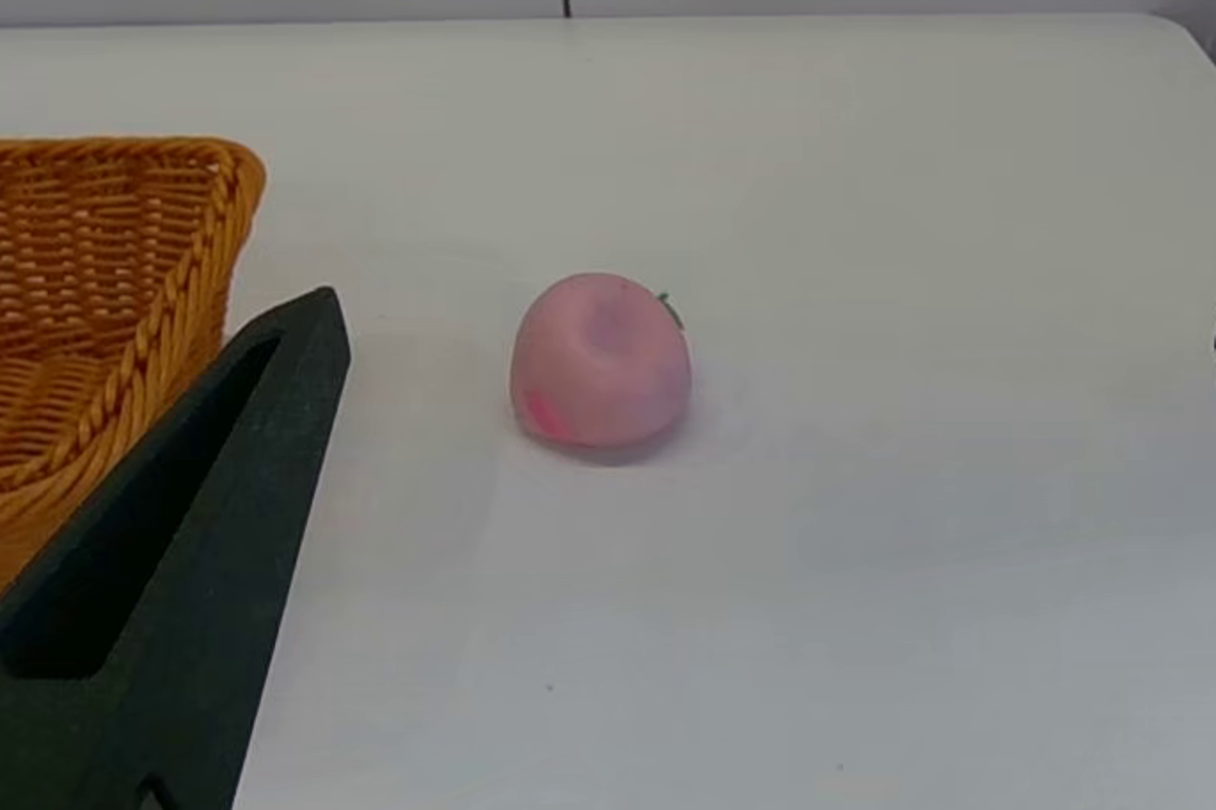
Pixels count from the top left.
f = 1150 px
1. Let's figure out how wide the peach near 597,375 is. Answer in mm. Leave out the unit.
58
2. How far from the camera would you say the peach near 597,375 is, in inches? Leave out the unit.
14.4
